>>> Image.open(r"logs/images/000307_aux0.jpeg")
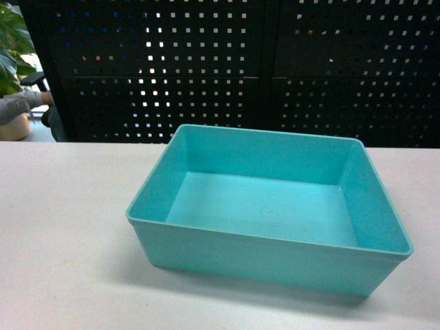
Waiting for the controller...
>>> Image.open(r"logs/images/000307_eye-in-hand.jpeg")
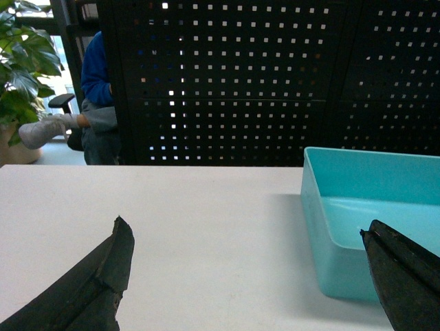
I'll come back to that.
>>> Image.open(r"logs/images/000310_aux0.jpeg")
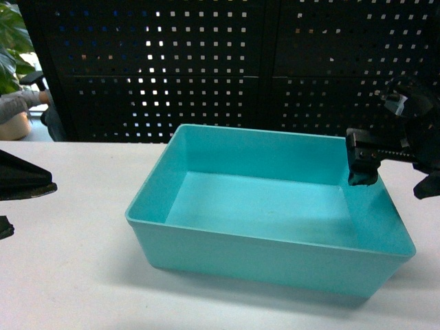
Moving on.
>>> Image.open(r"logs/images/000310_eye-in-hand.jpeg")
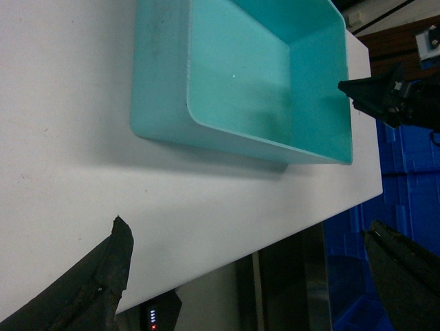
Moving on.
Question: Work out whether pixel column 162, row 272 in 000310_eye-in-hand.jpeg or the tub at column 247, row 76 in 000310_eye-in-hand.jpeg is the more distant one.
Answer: tub at column 247, row 76 in 000310_eye-in-hand.jpeg

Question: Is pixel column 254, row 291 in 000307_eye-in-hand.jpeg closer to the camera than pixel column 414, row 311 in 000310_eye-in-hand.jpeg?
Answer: no

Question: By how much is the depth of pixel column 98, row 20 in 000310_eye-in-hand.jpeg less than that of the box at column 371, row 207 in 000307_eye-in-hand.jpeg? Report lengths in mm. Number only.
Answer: 261

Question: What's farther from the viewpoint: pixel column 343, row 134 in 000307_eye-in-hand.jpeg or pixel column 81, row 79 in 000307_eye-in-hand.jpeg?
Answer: pixel column 81, row 79 in 000307_eye-in-hand.jpeg

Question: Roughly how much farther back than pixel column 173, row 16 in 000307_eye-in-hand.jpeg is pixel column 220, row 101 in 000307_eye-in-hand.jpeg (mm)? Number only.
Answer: 127

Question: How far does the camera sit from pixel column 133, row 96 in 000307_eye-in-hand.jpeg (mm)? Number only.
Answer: 779

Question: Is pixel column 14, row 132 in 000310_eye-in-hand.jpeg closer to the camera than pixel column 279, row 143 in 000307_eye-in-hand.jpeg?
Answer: yes

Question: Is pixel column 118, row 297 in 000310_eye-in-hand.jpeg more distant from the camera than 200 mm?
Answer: no

